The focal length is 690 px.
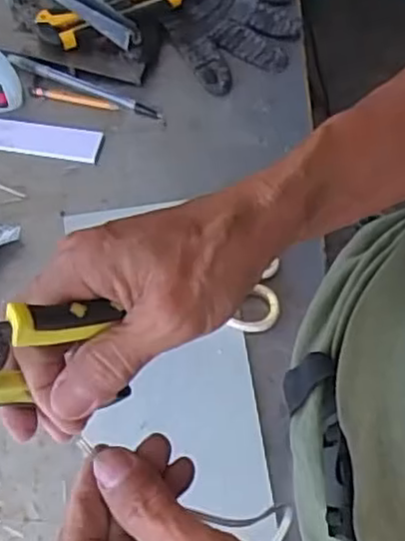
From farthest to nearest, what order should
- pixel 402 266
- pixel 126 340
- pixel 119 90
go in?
1. pixel 119 90
2. pixel 402 266
3. pixel 126 340

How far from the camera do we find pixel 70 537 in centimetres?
27.4

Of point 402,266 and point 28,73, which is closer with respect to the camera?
point 402,266

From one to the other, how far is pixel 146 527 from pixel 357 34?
1623mm

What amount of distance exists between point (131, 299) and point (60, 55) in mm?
437

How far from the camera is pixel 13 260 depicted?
59.4 centimetres

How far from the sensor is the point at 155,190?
2.020 ft

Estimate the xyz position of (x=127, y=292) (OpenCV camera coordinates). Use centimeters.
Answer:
(-3.1, 1.0, 28.2)

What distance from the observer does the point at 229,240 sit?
28.8 centimetres

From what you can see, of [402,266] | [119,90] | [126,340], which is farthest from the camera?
[119,90]

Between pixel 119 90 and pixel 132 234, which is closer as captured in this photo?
pixel 132 234

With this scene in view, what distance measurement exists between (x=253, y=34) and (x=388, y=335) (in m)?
0.427

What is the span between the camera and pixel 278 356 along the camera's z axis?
1.813 feet

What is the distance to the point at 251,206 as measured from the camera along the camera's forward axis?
30.0 centimetres

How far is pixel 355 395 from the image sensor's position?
346mm

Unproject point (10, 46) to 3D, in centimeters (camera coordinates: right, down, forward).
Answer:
(-18.1, -20.9, 65.6)

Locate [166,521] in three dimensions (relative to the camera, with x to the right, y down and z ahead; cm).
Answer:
(-1.4, 9.8, 26.3)

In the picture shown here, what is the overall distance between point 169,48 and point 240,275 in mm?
440

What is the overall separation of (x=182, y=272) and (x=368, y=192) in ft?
0.391

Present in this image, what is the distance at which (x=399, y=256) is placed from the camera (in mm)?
375

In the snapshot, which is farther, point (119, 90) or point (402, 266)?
point (119, 90)

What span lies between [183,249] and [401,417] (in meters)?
0.131

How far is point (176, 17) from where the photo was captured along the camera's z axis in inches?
26.44
